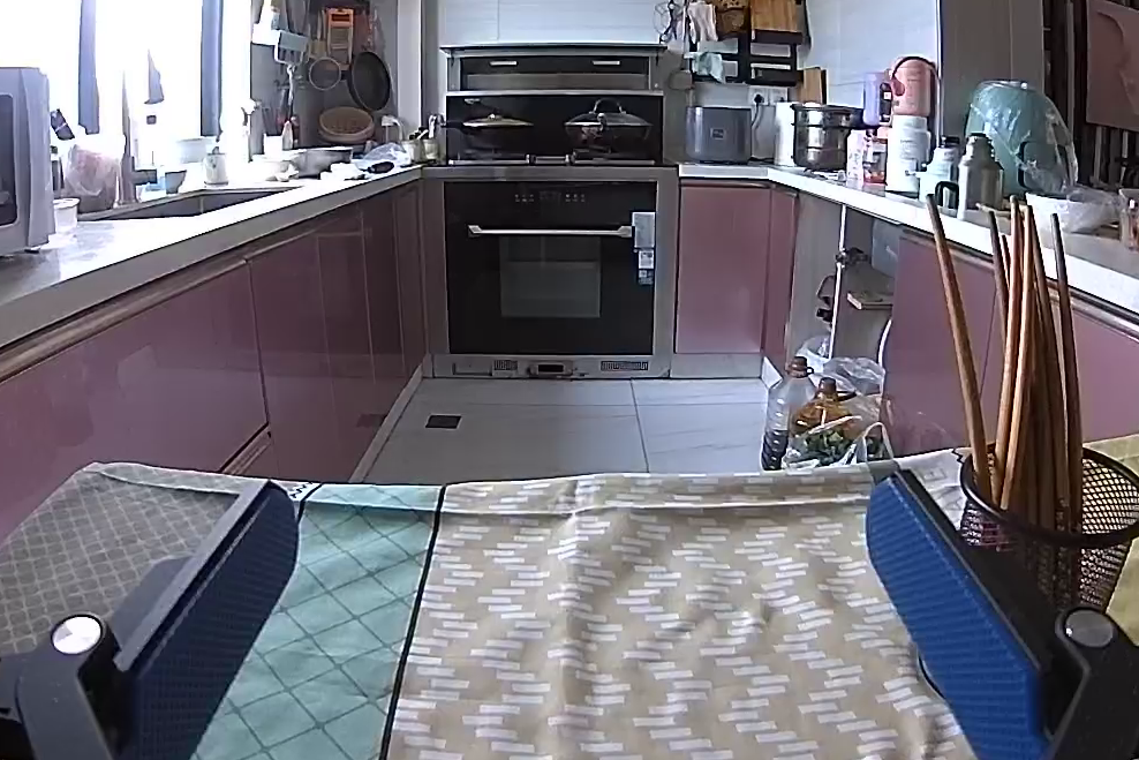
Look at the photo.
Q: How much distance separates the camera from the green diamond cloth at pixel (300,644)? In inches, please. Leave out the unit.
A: 11.0
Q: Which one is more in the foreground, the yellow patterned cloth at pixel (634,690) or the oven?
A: yellow patterned cloth
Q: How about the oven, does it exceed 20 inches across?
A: yes
